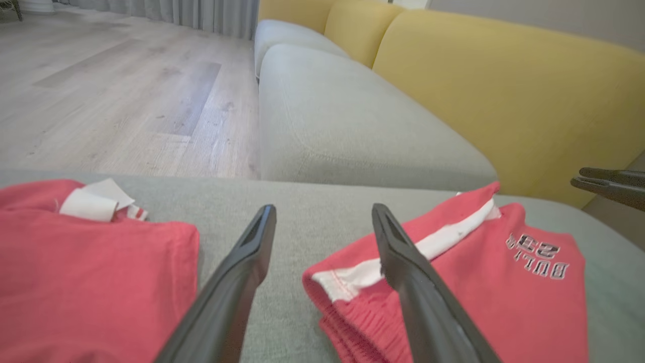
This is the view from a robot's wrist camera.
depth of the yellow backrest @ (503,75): 0.673 metres
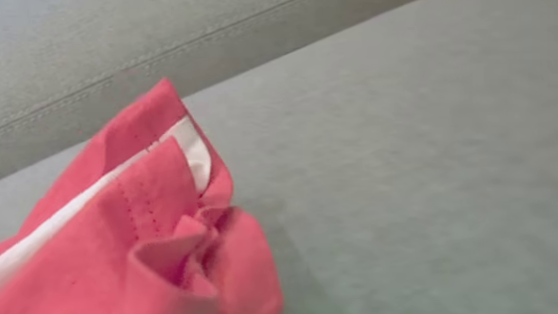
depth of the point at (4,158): 0.369 metres
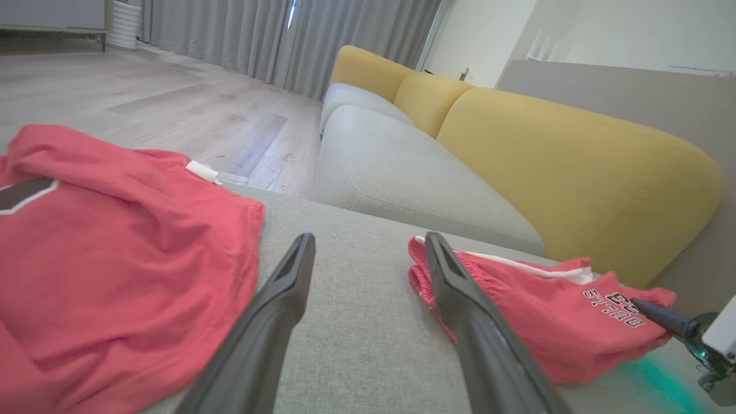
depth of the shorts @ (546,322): 0.224 metres
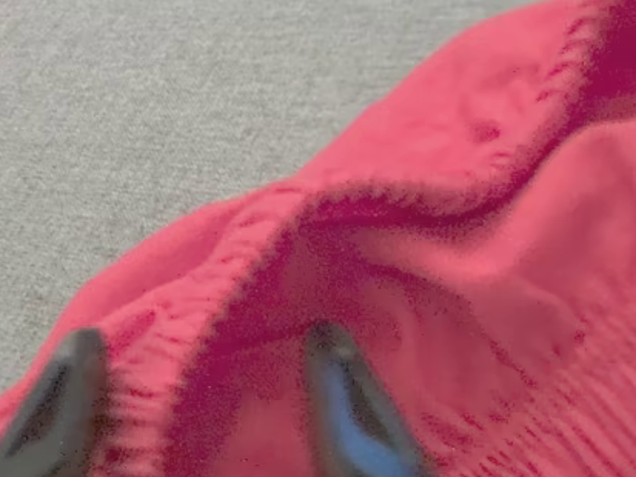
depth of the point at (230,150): 0.173 metres
